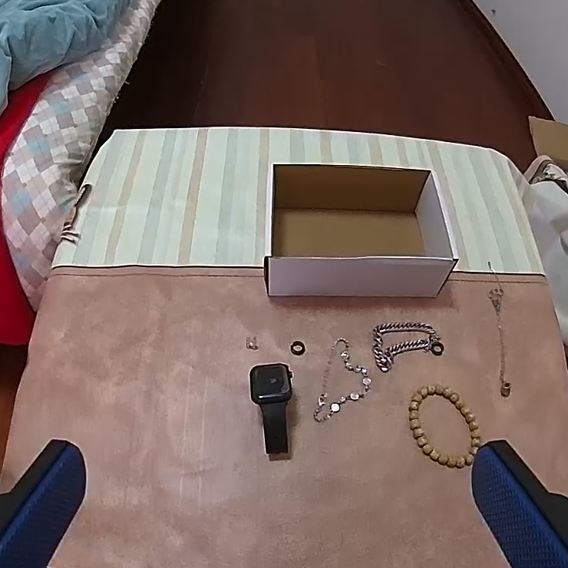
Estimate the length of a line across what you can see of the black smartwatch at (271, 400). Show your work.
True size ≈ 7.7 cm
Opposite edges: (269, 365), (274, 454)
Size in the image = √((274 − 269)² + (454 − 365)²) = 89 px
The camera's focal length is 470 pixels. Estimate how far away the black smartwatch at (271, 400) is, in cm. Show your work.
Depth = focal length × true size ÷ size in the image = 470 × 7.7 ÷ 89 = 40.7 cm
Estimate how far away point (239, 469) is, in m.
0.396
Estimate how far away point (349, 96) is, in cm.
134.6
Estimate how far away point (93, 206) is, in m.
0.540
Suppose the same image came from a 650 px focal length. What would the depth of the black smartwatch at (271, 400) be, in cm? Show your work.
Depth = focal length × true size ÷ size in the image = 650 × 7.7 ÷ 89 = 56.2 cm
